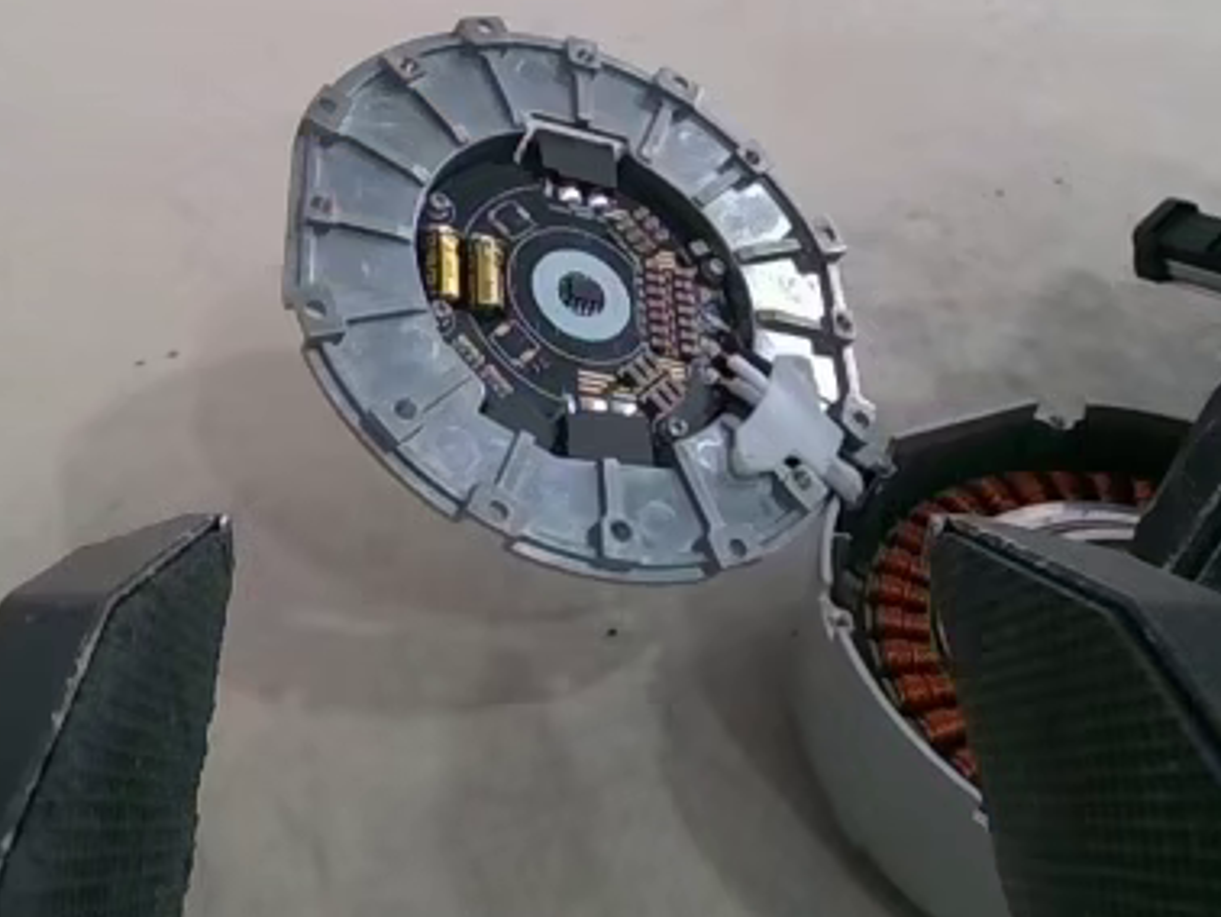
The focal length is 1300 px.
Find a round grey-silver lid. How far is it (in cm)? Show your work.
Location: (563, 292)
Edges: (344, 78), (796, 530)
Size in the image = sqrt((796 - 344)^2 + (530 - 78)^2) = 639 px
Real size ≈ 8.7 cm
Distance = focal length * real size / size in the image = 1300 * 8.7 / 639 = 17.7 cm
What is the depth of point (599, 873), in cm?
16.6
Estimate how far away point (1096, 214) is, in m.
0.302
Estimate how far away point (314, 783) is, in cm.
17.5
